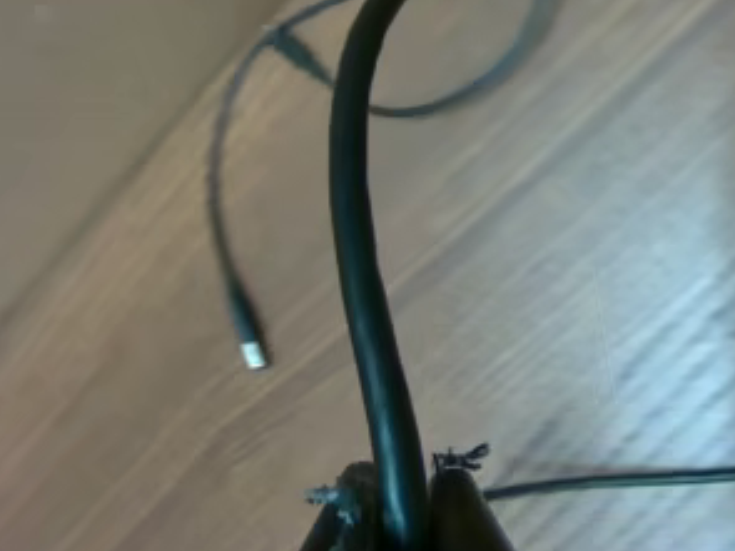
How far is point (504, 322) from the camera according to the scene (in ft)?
1.174

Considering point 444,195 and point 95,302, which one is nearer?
point 444,195

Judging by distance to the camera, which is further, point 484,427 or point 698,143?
point 484,427

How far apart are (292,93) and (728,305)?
0.780 feet

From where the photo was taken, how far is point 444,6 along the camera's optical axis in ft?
1.243

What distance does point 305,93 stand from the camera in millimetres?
416

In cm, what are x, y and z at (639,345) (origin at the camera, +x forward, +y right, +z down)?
(32.8, 11.2, 2.9)

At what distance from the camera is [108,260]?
0.478m

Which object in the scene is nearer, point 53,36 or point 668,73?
point 668,73

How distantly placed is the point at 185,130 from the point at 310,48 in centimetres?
8.9

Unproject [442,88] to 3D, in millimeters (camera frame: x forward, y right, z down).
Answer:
(378, 36, -89)

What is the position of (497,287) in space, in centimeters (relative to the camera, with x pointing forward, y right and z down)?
(36.0, 5.8, 0.5)

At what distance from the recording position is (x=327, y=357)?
1.319ft

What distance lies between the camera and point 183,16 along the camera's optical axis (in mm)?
401

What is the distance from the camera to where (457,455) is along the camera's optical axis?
0.365 meters

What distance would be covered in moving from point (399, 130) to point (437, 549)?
1.073 ft

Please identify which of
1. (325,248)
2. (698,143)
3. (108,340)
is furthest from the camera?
(108,340)

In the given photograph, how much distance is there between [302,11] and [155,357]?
0.204 m

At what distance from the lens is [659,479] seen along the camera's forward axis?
0.322 meters

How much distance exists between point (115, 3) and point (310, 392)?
206 mm

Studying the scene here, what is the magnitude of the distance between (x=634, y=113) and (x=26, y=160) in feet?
0.989

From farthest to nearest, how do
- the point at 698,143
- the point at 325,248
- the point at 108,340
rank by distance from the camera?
the point at 108,340
the point at 325,248
the point at 698,143

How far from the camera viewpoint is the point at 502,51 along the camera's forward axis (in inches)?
14.31
